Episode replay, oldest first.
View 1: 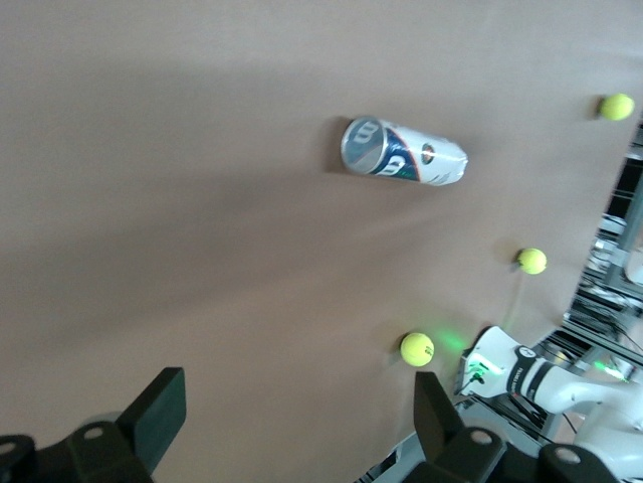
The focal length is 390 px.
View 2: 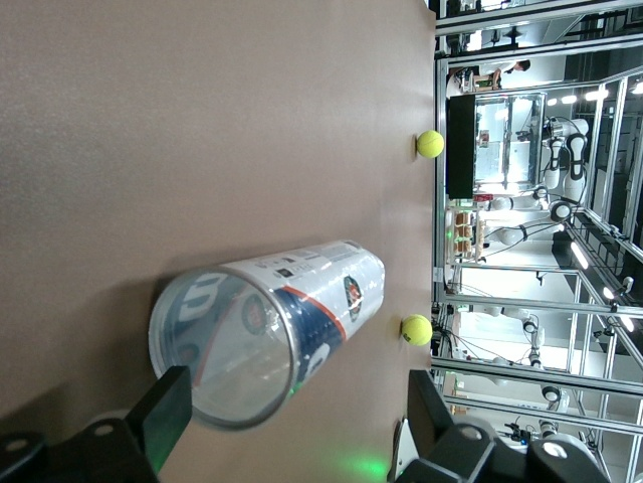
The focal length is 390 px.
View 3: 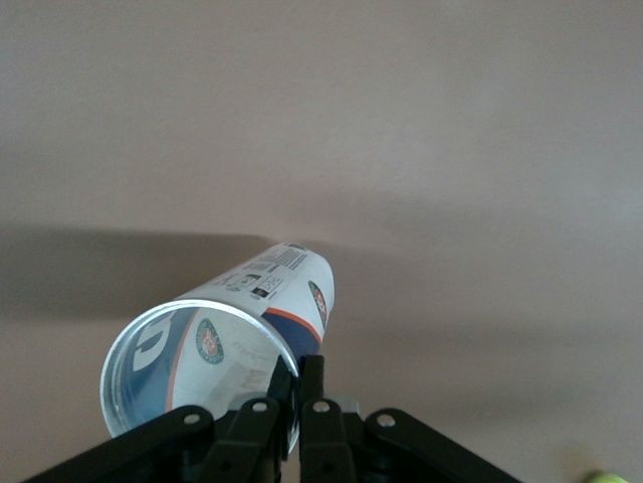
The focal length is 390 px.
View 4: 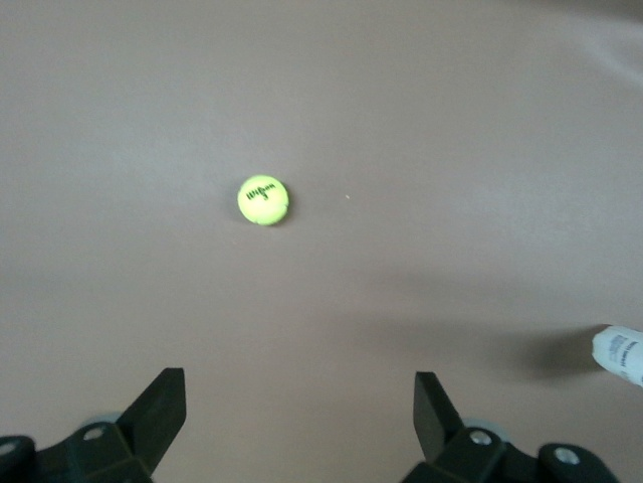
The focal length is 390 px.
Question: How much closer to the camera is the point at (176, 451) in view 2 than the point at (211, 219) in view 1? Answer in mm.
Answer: 246

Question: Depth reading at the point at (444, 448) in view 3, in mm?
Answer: 98

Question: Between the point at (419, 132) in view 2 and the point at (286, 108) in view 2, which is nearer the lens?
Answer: point at (286, 108) in view 2

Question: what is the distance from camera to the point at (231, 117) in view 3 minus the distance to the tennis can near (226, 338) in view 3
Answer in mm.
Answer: 105

